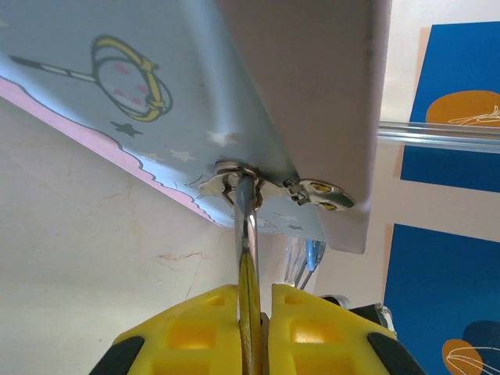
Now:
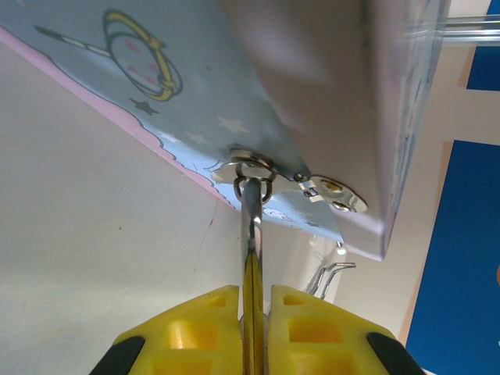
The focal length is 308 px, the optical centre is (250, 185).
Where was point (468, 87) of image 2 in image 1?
[401, 177]
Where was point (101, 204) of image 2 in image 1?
[88, 320]
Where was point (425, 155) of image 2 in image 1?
[371, 237]
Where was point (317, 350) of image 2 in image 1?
on the gripper
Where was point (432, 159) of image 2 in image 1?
[377, 241]
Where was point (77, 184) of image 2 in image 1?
[72, 305]
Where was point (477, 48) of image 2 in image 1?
[406, 146]
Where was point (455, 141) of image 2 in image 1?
[396, 225]
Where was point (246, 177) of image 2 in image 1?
moved
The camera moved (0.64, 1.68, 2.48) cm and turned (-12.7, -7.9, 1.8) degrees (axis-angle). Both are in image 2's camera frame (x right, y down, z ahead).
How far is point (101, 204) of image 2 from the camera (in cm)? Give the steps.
Same point in image 1: (88, 320)
Lens distortion: small
Corrected for the turn = (88, 320) rotated by (12.7, 7.9, -1.8) degrees = (150, 243)
Shift in x = 150 - 101 = 49 px
Pixels from centre = 150 - 250 = -100 px
Depth = (focal length × move right - pixels from centre × move ahead) / shift = (308 × 0.64 - (-100) × 2.48) / 49 = (197.12 - (-248)) / 49 = 445.12 / 49 = 9.1 cm
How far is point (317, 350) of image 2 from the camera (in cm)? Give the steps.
Same point in image 1: it moves with the camera, so can't triangulate
Depth ≈ 5.8 cm
